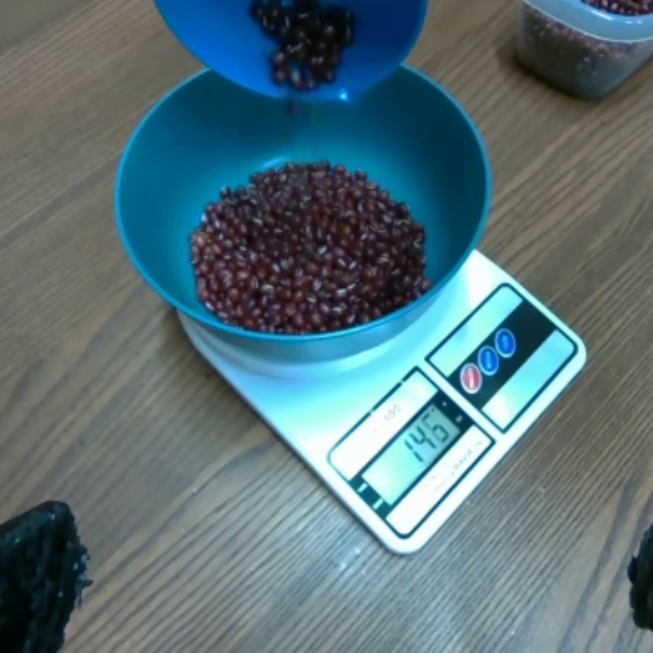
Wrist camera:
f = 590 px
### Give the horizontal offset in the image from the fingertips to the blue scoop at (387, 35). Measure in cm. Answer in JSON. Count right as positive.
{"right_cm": 0.6}

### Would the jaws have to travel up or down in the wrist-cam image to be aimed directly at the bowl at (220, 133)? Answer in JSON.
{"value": "up"}

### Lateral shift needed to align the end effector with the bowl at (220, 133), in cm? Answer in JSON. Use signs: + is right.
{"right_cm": -8.0}

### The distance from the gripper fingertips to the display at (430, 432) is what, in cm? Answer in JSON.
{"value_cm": 20.6}

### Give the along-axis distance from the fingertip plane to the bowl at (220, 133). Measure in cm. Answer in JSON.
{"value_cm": 25.7}

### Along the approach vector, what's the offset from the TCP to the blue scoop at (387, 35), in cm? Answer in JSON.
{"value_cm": 16.4}

